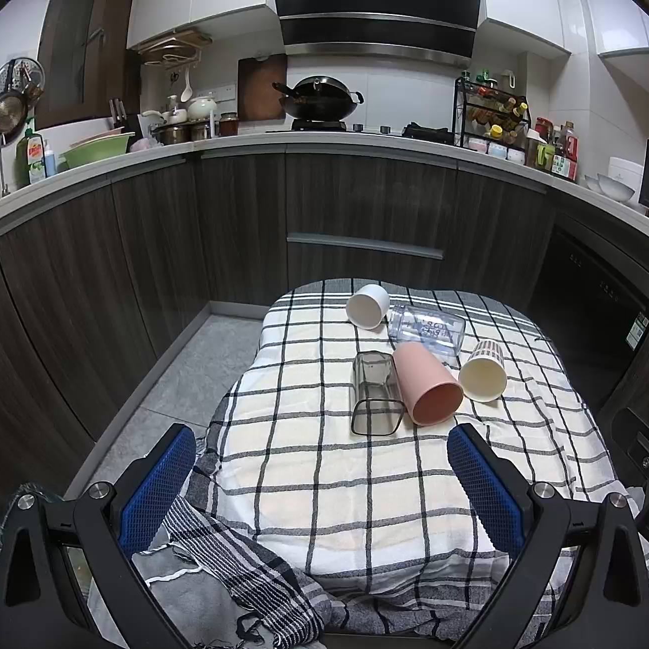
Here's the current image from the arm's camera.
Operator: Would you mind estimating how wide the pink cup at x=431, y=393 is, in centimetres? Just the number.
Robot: 6.7
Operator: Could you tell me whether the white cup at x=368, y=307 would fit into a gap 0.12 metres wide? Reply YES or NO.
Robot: YES
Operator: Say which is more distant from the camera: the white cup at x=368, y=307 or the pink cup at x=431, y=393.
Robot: white cup
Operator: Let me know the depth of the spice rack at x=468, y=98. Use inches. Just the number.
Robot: 37.1
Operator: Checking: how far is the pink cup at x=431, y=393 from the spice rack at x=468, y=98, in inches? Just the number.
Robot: 54.6
